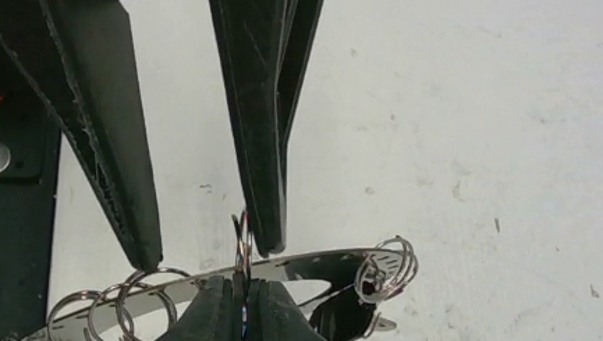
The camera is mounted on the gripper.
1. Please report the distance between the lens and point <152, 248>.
140 millimetres
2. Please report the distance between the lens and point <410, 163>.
512 millimetres
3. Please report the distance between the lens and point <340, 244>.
460 millimetres
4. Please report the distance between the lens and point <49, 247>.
404 millimetres
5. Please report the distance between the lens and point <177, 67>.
500 millimetres
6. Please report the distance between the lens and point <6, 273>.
387 millimetres
